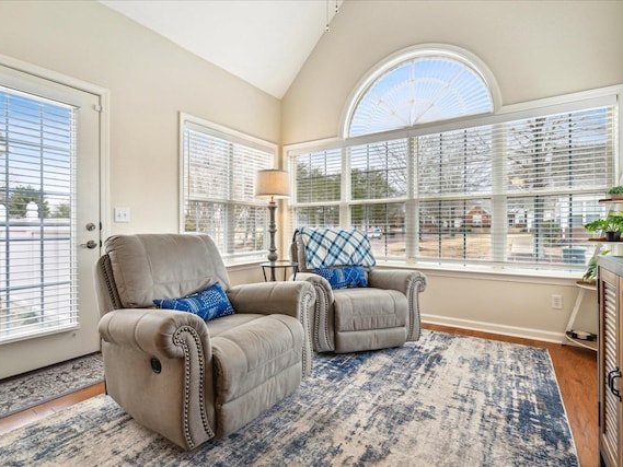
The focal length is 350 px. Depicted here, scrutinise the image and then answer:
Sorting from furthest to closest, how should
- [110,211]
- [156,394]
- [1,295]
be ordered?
[110,211] → [1,295] → [156,394]

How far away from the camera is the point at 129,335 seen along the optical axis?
4.83 ft

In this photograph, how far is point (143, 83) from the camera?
293 centimetres

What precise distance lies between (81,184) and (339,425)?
2404 mm

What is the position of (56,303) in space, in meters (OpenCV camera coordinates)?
(-1.80, 0.49, 2.38)

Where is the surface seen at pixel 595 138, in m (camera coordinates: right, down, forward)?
(2.32, -0.78, 2.91)

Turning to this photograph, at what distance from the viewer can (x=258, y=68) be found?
3.97m

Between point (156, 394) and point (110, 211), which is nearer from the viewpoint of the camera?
point (156, 394)

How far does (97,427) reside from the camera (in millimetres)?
1665

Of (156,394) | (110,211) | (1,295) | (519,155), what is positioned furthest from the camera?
(519,155)

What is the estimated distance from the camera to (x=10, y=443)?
153cm

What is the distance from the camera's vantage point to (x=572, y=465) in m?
1.44

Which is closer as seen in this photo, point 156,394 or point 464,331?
point 156,394

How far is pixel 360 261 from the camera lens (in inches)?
123

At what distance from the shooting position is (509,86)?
10.5 feet

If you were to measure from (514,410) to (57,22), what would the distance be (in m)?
3.75

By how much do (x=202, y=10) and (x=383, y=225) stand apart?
2.75 m

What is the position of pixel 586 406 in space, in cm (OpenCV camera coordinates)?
(150, 95, 195)

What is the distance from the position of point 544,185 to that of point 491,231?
1.89 ft

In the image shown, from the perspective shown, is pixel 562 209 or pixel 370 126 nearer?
pixel 562 209

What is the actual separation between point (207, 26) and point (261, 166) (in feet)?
5.22

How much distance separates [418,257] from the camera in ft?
12.1

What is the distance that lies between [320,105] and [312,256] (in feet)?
7.05
